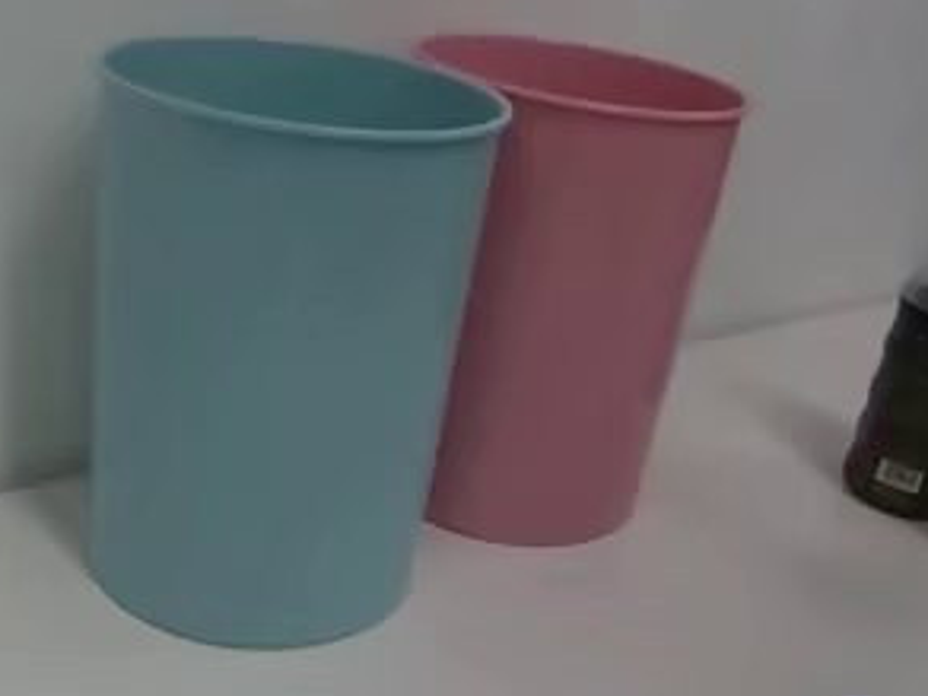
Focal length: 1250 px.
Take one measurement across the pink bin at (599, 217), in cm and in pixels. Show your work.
Physical span ≈ 25.1 cm
Opposite edges: (583, 46), (583, 541)
Span in pixels = 541 - 46 = 495 px
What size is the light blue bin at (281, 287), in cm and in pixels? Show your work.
Physical span ≈ 25.7 cm
Opposite edges: (251, 643), (311, 45)
Span in pixels = √((311 - 251)² + (643 - 45)²) = 601 px
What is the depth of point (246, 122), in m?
0.398
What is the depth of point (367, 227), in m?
0.423
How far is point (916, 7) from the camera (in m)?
0.882
